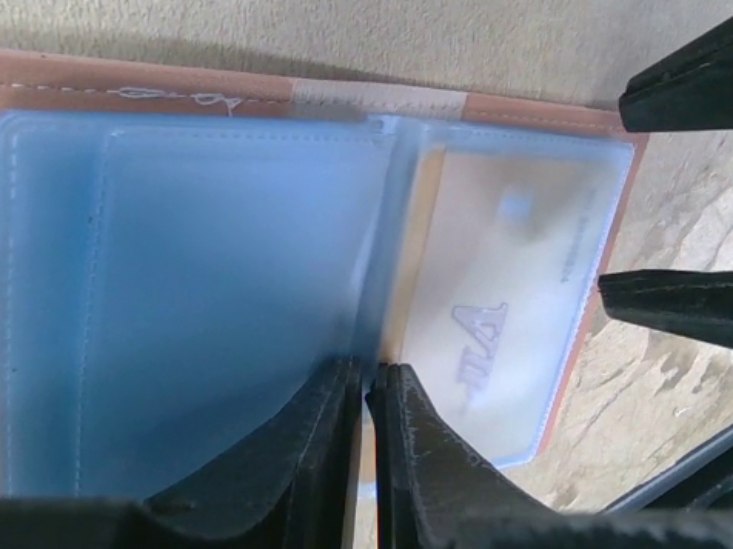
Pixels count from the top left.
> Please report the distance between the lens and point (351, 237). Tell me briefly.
About 13.0 cm from the camera.
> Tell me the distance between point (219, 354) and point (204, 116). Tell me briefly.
4.3 cm or so.
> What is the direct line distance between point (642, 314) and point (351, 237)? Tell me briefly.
About 5.8 cm.
